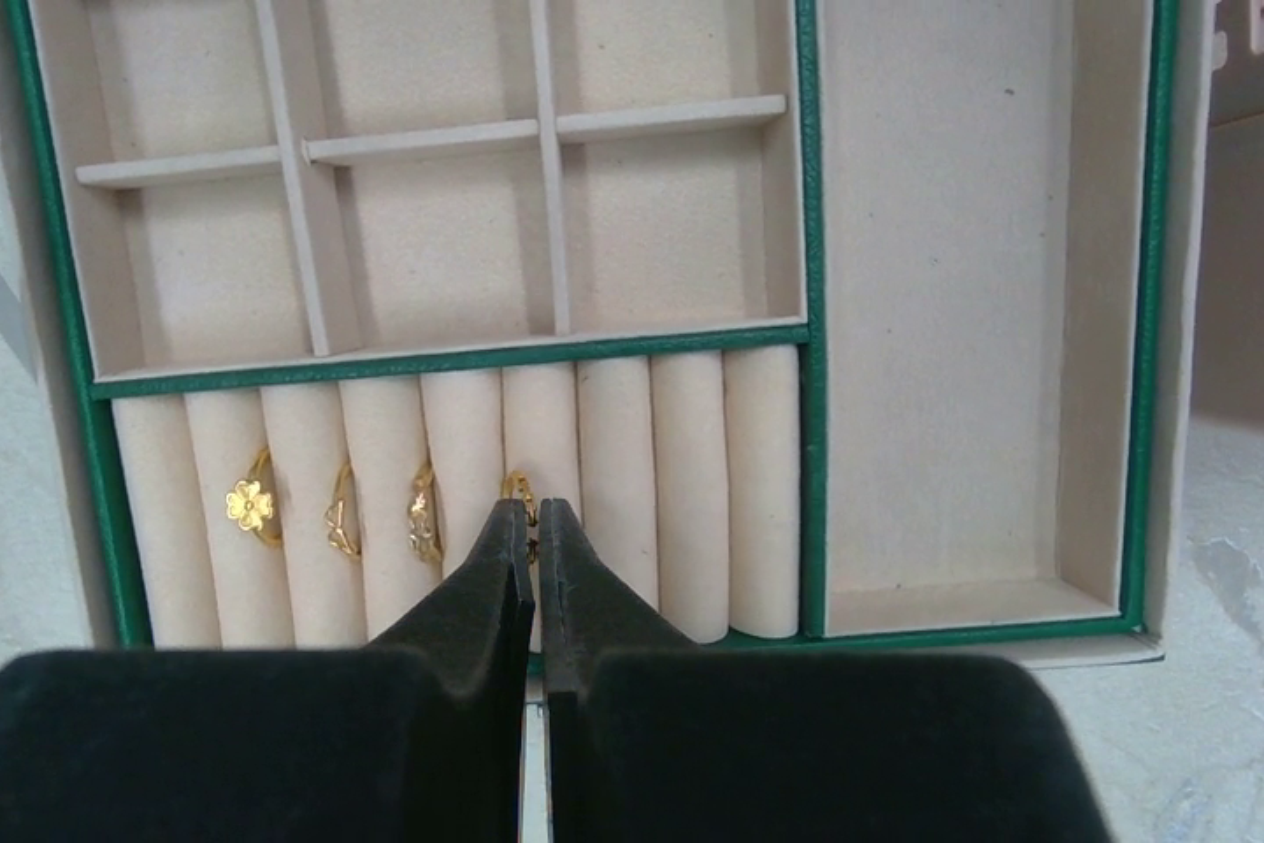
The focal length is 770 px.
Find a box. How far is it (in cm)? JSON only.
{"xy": [736, 262], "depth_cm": 16.2}
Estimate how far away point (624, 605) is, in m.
0.091
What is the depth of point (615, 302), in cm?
16.4
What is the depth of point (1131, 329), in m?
0.148
